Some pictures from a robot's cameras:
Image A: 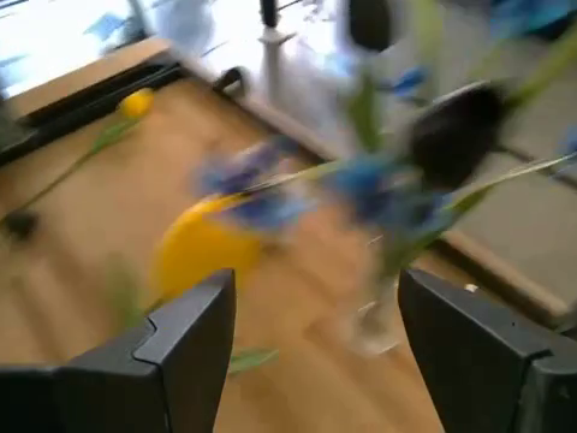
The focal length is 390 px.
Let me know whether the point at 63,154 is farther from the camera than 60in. no
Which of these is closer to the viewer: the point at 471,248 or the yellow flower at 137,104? point at 471,248
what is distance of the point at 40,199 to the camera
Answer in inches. 22.0
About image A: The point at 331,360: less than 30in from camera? yes
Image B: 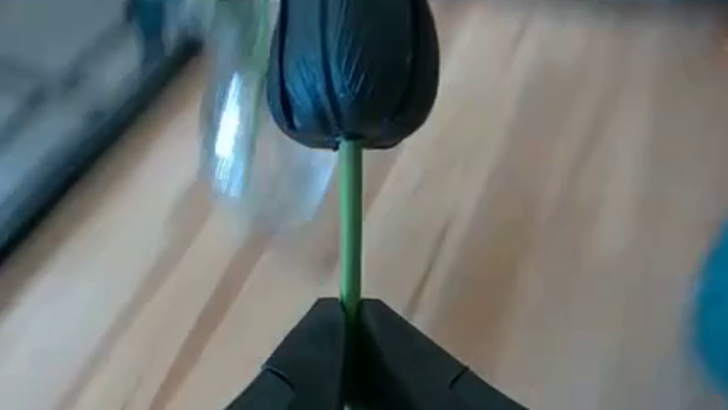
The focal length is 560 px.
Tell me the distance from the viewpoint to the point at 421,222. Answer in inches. 12.5
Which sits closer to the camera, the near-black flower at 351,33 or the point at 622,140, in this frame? near-black flower at 351,33
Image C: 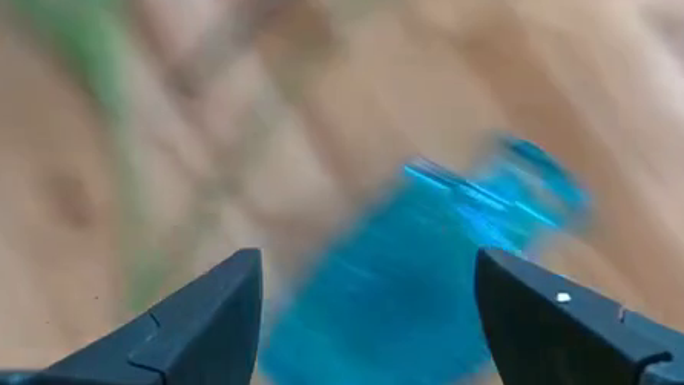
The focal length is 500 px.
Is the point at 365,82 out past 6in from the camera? yes
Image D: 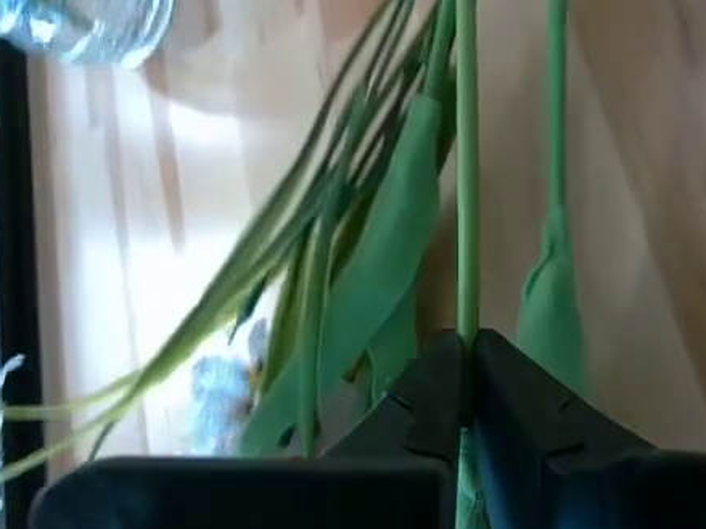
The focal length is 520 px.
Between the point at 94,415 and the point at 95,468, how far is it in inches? 10.5
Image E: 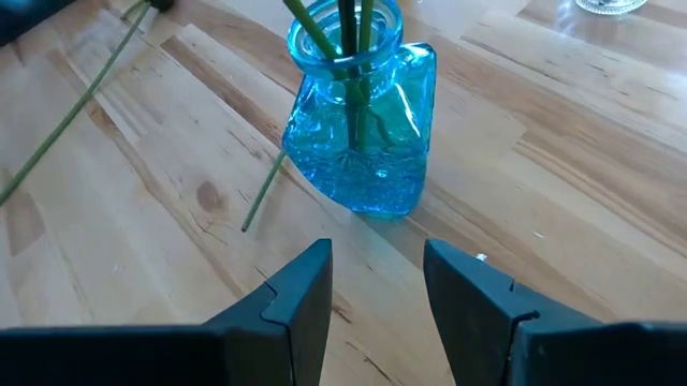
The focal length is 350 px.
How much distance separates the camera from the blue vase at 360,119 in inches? 6.0
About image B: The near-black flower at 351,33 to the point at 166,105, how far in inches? 13.4
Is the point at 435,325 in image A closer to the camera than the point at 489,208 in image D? yes
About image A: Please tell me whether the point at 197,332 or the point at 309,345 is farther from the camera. point at 309,345
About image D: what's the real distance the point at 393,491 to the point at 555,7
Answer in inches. 5.7
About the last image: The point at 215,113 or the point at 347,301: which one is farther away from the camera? point at 215,113
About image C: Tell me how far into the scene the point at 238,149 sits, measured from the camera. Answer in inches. 9.3
